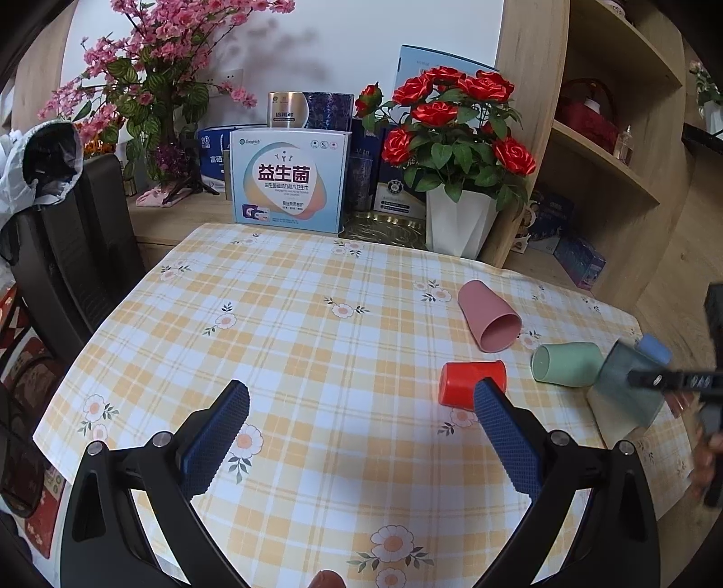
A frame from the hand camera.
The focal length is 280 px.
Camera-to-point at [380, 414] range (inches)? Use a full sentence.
The distance between the camera and the point at [380, 414] comes out to 11 inches.

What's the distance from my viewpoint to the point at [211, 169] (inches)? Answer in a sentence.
As far as I can tell, the point at [211, 169] is 29 inches from the camera.

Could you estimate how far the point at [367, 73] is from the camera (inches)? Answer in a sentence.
The range from the camera to the point at [367, 73] is 24 inches.

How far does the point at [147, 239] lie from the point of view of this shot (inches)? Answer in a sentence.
Relative to the camera, the point at [147, 239] sits at a depth of 22 inches.

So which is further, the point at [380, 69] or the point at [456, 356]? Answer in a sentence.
Between the point at [380, 69] and the point at [456, 356], the one lying at greater depth is the point at [380, 69].

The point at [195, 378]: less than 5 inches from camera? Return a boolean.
false

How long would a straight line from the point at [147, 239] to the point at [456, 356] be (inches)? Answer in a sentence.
The distance from the point at [147, 239] to the point at [456, 356] is 30 inches.

